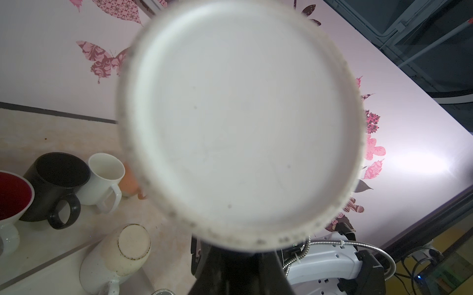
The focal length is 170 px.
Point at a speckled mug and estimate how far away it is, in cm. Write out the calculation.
Pixel: (120, 254)
Edge pixels: (97, 244), (132, 273)
Apparent size = sqrt((132 - 97)^2 + (273 - 244)^2) = 45 px
Physical size ≈ 8.3 cm
Distance = focal length * physical size / apparent size = 170 * 8.3 / 45 = 31.4 cm
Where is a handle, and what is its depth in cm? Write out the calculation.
Pixel: (69, 198)
Edge pixels: (55, 202), (74, 221)
Apparent size = sqrt((74 - 55)^2 + (221 - 202)^2) = 27 px
Physical size ≈ 5.1 cm
Distance = focal length * physical size / apparent size = 170 * 5.1 / 27 = 32.1 cm
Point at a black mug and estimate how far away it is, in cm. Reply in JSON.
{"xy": [58, 173], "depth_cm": 33.8}
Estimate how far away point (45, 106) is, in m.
0.486
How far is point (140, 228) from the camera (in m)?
0.353
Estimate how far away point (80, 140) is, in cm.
49.2
